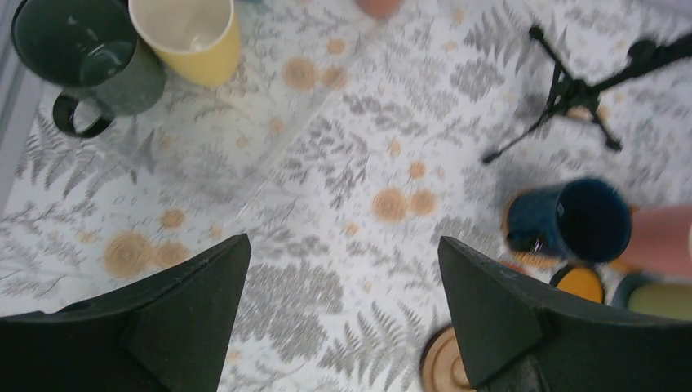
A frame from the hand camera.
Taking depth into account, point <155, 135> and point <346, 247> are 236 millimeters apart.
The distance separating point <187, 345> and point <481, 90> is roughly 442 millimeters.
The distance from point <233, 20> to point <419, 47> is 232 millimeters.
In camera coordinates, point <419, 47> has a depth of 430 millimeters.
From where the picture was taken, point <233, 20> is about 293 millimeters away.
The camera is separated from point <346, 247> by 392 millimeters.
